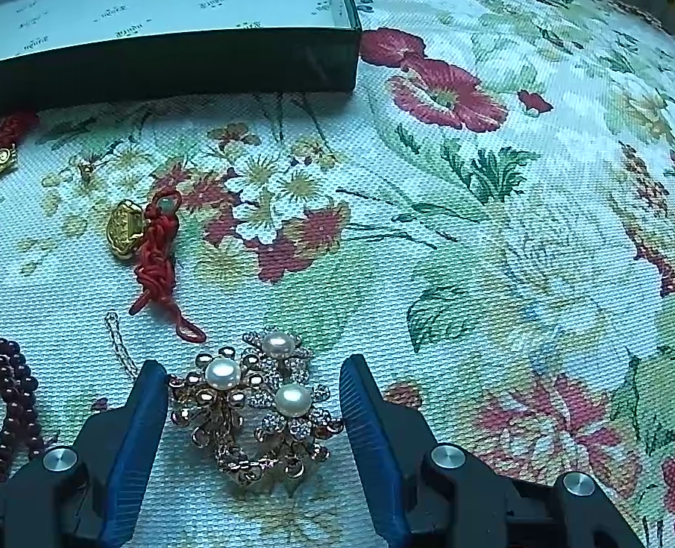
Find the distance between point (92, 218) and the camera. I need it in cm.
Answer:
15.9 cm
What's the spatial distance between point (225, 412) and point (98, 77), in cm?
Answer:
16.9 cm
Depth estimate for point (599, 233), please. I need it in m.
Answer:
0.177 m
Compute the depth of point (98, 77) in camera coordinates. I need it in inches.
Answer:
7.2 in
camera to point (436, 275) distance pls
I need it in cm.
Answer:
15.8 cm
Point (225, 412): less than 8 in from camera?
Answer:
yes
